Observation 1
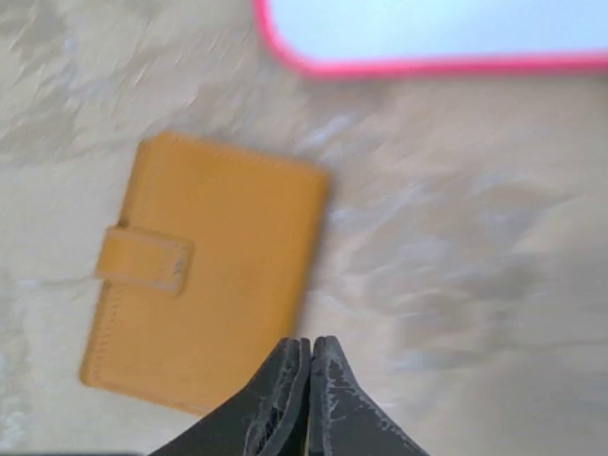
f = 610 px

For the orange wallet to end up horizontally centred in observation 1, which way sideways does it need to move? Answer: right
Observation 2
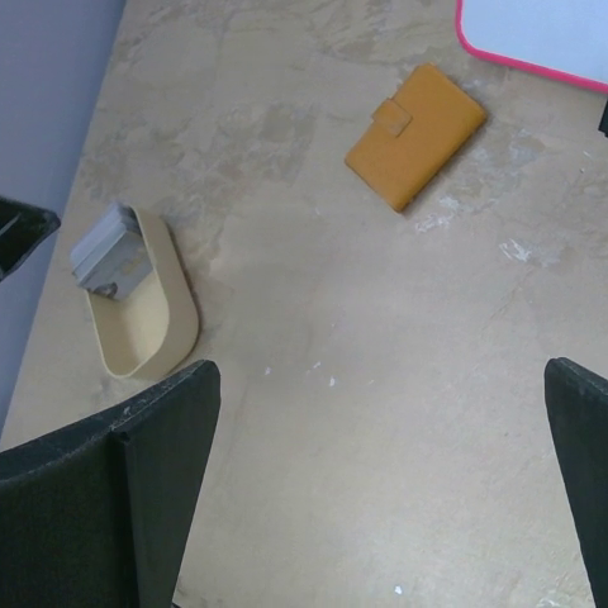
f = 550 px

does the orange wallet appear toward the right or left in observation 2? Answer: right
